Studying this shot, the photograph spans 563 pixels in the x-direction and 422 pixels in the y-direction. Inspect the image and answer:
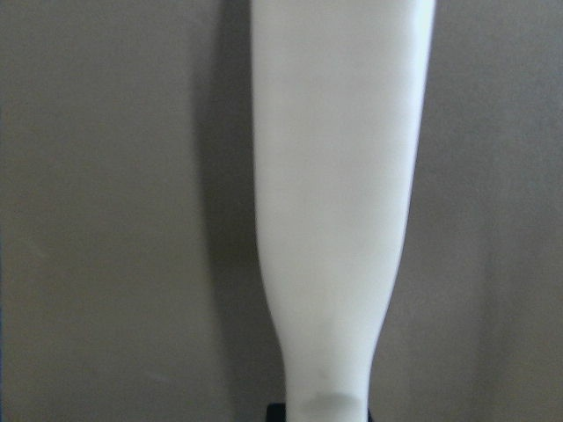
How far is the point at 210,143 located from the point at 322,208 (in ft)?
0.21

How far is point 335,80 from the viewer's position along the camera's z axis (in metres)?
0.12

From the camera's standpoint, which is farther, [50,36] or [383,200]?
[50,36]

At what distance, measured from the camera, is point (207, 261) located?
0.17 meters

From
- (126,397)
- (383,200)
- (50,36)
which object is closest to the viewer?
(383,200)

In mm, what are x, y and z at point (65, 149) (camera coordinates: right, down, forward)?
(-87, -24, 162)

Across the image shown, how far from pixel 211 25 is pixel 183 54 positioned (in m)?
0.01

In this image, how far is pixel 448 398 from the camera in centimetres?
17.8

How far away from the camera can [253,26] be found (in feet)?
0.43

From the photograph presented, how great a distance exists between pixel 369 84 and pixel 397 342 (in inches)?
4.34

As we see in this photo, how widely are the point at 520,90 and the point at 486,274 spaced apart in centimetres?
7.6

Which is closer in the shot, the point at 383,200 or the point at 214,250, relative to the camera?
the point at 383,200

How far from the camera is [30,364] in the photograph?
0.571 feet

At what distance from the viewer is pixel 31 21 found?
155 millimetres

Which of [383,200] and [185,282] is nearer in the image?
[383,200]

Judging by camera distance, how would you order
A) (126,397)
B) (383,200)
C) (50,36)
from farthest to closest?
(126,397) → (50,36) → (383,200)

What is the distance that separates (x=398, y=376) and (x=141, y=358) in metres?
0.11

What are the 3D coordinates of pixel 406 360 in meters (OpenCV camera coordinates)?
(0.054, 0.065, 0.176)

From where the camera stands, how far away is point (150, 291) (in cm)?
17.0

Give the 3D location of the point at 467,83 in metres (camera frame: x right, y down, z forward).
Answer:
(0.073, -0.050, 0.160)

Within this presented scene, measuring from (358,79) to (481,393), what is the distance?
147mm

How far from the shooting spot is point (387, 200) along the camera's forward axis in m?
0.13

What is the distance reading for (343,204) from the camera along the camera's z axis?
12.3 cm
